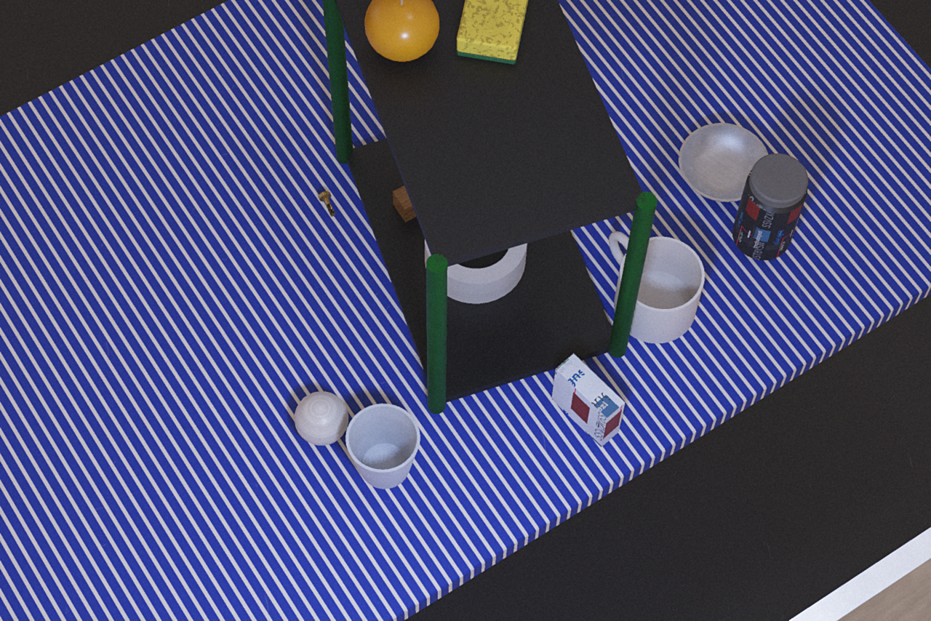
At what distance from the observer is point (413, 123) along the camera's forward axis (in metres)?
1.831

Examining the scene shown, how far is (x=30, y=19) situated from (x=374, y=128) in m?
1.263

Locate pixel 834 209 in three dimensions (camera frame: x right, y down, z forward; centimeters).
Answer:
(41.7, -11.5, 217.1)

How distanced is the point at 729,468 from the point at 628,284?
1.048 m

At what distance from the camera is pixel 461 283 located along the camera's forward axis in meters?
2.060

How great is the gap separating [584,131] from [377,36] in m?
0.216

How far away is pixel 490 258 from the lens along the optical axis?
2122mm

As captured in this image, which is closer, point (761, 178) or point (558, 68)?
point (558, 68)

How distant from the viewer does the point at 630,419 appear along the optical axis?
205.3cm

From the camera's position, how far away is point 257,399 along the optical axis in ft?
6.750

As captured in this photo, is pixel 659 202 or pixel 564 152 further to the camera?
pixel 659 202

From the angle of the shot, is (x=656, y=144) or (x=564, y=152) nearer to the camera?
(x=564, y=152)

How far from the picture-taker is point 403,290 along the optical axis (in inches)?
82.80

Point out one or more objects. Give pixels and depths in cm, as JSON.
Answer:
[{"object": "ball", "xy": [321, 418], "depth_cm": 199.0}, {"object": "box", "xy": [588, 400], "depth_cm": 197.7}]

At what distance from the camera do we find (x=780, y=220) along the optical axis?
205.3cm

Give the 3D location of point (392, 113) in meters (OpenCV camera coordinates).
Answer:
(-0.070, -0.188, 1.836)

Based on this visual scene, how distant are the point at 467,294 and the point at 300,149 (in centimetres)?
28.0

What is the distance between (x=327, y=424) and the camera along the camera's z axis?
1991mm
